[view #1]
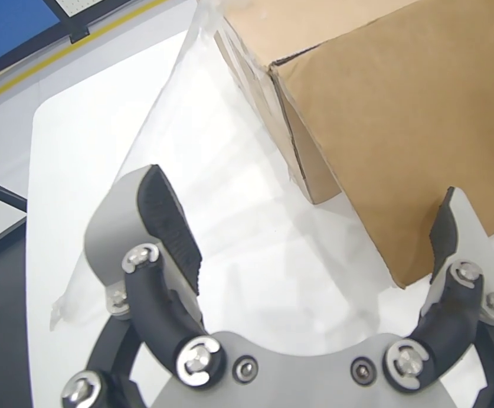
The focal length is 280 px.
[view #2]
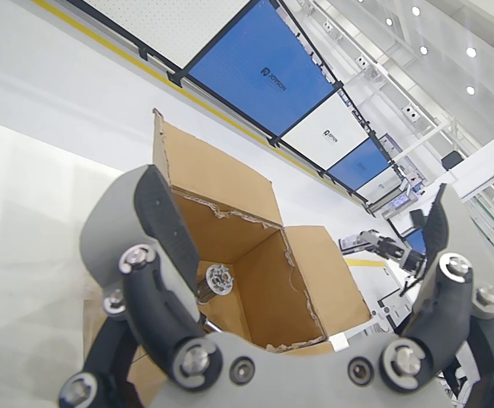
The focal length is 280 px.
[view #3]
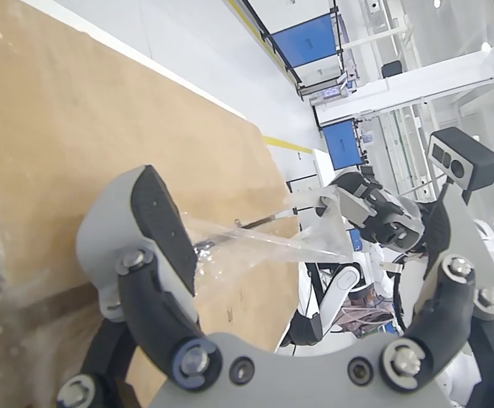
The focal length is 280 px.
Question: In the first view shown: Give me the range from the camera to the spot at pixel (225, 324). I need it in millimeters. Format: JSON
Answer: {"result_mm": 252}

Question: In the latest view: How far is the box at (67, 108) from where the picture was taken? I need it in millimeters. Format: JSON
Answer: {"result_mm": 123}

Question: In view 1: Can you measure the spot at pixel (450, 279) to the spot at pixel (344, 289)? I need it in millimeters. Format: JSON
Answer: {"result_mm": 159}

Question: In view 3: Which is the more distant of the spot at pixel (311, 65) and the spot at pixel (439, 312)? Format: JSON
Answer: {"result": "spot at pixel (311, 65)"}

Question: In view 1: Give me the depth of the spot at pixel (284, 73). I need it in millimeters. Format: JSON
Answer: {"result_mm": 127}

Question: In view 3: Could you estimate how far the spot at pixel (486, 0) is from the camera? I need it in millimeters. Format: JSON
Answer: {"result_mm": 3653}

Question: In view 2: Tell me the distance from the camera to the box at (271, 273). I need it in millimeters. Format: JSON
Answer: {"result_mm": 622}

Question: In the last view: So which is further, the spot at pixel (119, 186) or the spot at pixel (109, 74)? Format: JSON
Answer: {"result": "spot at pixel (109, 74)"}

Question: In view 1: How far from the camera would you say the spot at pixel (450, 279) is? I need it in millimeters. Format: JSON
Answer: {"result_mm": 78}

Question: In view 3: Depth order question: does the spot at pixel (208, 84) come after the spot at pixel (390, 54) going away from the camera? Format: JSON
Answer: {"result": false}

